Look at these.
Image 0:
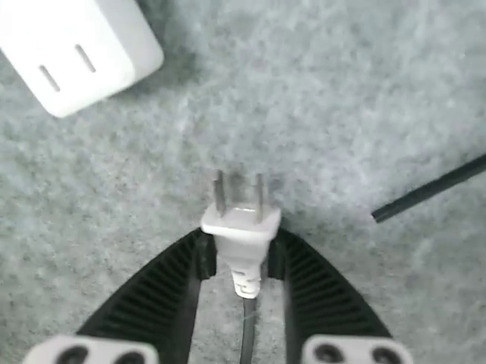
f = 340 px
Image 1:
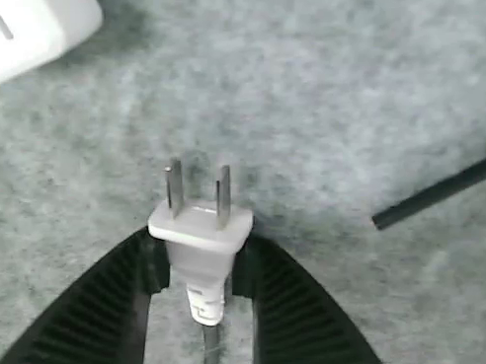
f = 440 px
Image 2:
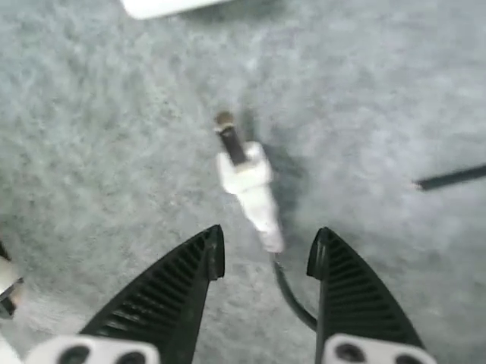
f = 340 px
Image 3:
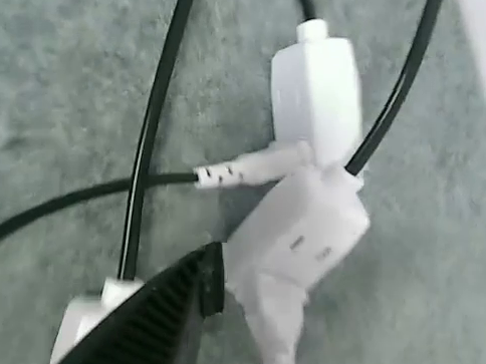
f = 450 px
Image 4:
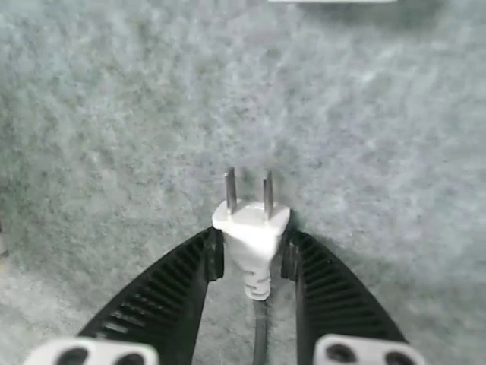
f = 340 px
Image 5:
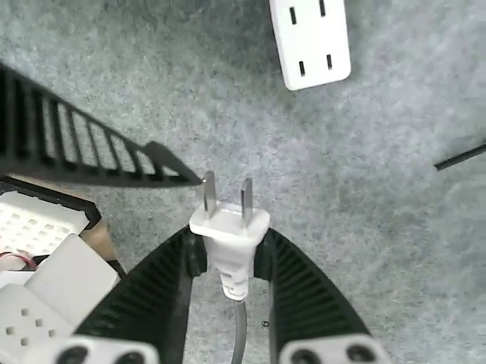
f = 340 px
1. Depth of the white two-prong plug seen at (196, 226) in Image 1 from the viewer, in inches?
In camera coordinates, the white two-prong plug seen at (196, 226) in Image 1 has a depth of 4 inches.
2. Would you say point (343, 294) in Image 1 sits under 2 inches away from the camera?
No
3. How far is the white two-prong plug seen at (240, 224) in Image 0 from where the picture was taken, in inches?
The white two-prong plug seen at (240, 224) in Image 0 lies at roughly 4 inches from the camera.
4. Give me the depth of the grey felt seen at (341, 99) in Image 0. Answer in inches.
The grey felt seen at (341, 99) in Image 0 lies at roughly 3 inches from the camera.
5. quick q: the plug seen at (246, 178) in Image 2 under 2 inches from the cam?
No
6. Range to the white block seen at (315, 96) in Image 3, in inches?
The distance from the camera to the white block seen at (315, 96) in Image 3 is 6 inches.
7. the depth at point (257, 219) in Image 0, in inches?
Measured from the camera, point (257, 219) in Image 0 is 4 inches away.
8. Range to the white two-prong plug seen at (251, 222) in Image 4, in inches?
The distance from the camera to the white two-prong plug seen at (251, 222) in Image 4 is 4 inches.
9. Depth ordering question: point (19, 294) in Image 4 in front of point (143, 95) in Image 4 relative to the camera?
No
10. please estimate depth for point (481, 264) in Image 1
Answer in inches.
The estimated depth of point (481, 264) in Image 1 from the camera is 4 inches.
